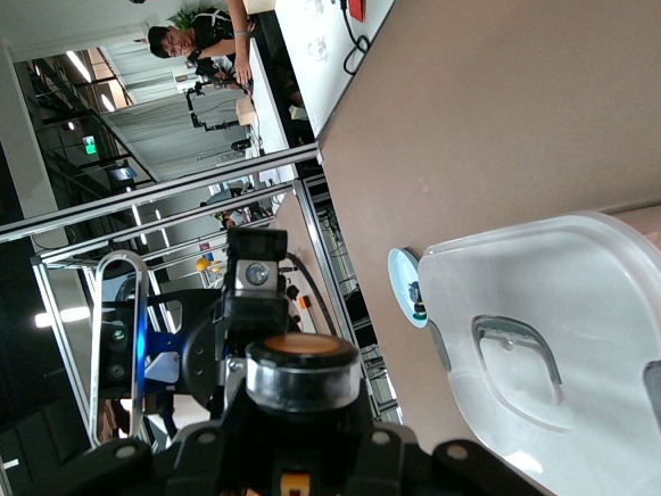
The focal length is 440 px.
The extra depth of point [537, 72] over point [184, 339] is 7in.
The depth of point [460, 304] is 18in.
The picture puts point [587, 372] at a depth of 12in.
